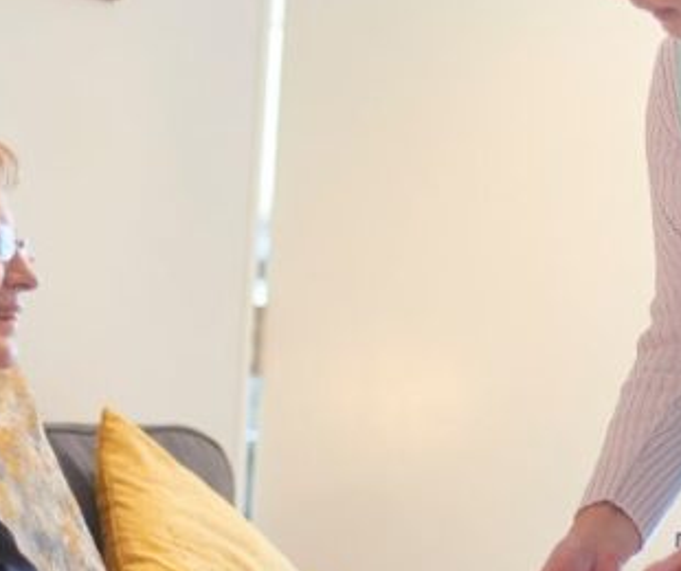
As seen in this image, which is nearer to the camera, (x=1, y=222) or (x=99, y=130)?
(x=1, y=222)

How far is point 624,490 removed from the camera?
1.66 m

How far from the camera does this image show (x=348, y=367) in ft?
12.1

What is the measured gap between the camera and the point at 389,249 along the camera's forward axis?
3.69 meters

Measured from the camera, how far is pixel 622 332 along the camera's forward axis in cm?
357

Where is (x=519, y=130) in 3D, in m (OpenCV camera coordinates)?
(0.31, -0.26, 3.65)

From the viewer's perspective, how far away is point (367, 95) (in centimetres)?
371

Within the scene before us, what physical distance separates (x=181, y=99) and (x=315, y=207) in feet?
1.72

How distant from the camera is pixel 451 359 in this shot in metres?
3.66

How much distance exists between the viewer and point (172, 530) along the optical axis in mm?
2558

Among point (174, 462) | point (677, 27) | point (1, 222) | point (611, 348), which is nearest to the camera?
point (677, 27)

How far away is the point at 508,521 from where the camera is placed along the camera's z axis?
11.9 feet

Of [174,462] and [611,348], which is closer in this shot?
[174,462]

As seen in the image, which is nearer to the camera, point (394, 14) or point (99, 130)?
point (99, 130)

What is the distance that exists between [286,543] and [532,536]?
44cm

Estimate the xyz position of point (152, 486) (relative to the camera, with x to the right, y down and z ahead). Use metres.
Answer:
(-0.23, 0.24, 2.61)

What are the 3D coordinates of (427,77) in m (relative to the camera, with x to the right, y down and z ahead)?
(0.15, -0.36, 3.69)

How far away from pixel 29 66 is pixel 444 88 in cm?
95

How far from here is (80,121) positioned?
3.04 m

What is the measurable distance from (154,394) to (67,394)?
8.8 inches

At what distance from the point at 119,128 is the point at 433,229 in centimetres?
74

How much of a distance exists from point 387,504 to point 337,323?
322 mm

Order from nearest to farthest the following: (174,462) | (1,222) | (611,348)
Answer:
(1,222) → (174,462) → (611,348)
